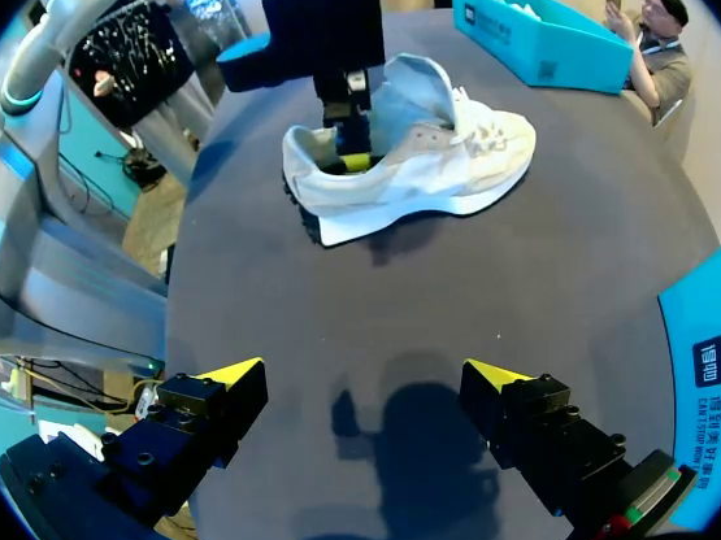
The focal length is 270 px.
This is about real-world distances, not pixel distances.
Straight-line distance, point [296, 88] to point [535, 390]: 0.590 m.
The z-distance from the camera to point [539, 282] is 0.235 m.
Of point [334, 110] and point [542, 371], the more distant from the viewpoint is point [542, 371].
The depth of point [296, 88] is 0.455 m.
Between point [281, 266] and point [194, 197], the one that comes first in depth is point [281, 266].
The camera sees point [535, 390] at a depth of 0.070 m.
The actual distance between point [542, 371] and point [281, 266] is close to 0.296 m.
